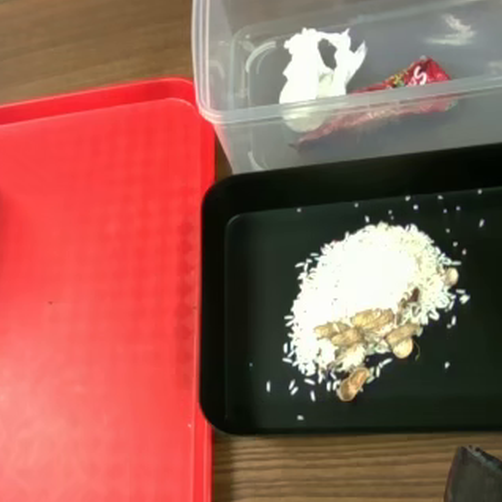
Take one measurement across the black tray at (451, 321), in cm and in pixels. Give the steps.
Actual size ≈ 18.3 cm
Opposite edges: (449, 150), (453, 428)
Apparent size = √((453 - 449)² + (428 - 150)²) = 278 px
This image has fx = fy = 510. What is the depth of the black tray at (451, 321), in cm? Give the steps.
Distance = focal length × actual size / apparent size = 510 × 18.3 / 278 = 33.6 cm
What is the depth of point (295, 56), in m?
0.424
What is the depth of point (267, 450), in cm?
33.5
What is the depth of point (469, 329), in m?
0.332
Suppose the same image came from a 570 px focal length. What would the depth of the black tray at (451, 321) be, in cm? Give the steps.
Distance = focal length × actual size / apparent size = 570 × 18.3 / 278 = 37.5 cm
